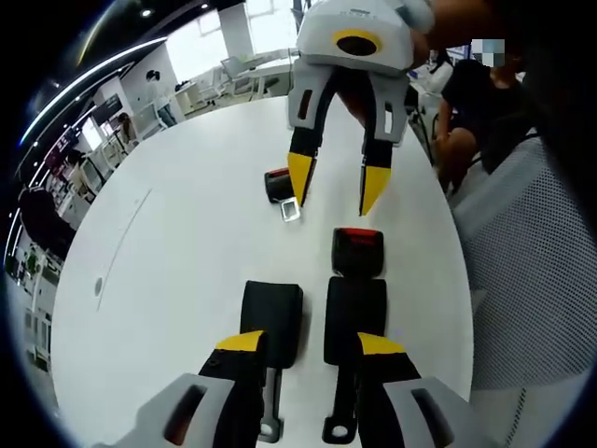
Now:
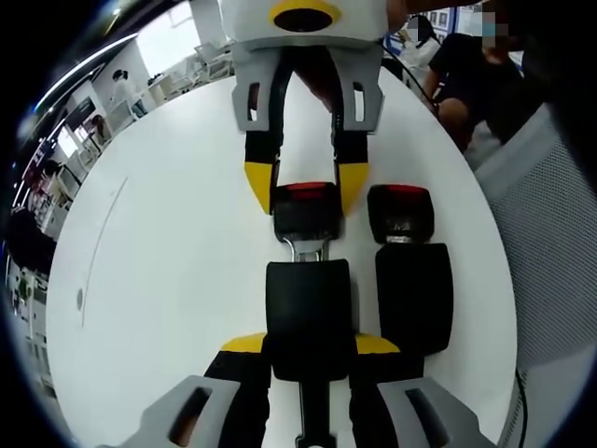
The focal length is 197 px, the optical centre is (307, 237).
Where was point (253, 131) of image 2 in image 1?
moved
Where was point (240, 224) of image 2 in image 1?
[239, 242]
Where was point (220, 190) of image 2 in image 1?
[229, 213]
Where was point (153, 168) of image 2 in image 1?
[179, 180]
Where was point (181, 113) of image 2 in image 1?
[208, 130]
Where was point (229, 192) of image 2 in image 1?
[236, 215]
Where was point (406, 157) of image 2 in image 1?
[386, 198]
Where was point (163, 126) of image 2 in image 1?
[191, 140]
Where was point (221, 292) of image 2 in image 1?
[216, 290]
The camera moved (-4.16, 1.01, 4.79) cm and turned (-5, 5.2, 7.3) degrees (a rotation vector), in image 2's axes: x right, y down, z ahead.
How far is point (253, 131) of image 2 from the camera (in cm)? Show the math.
In image 1: it moved, so can't triangulate
Estimated depth: about 12.3 cm
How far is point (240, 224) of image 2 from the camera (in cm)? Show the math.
In image 1: (239, 242)
Lens distortion: small
With the camera's turn undone = (239, 242) rotated by (5, -5.2, -7.3) degrees = (218, 235)
Shift in x = 218 - 240 = -22 px
Pixels from centre = 218 - 307 = -89 px
Depth = (focal length * move right - pixels from centre * move ahead) / shift = (197 * (-4.16) - (-89) * 4.79) / (-22) = (-819.52 - (-426.31)) / (-22) = -393.21 / (-22) = 17.9 cm
